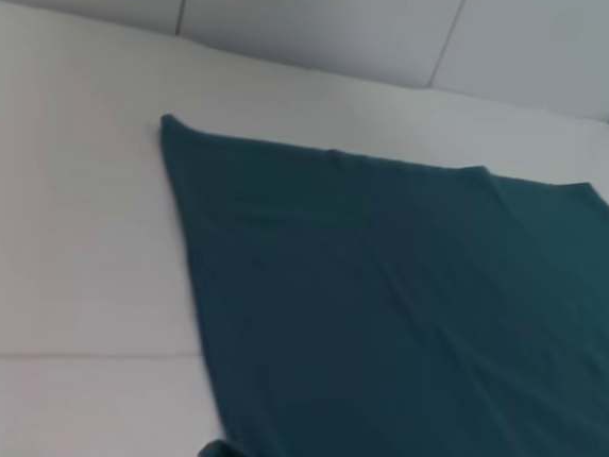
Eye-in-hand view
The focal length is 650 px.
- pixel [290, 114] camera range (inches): 30
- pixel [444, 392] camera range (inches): 16
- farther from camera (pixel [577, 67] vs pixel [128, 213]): pixel [577, 67]
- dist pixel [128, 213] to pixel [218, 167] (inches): 5
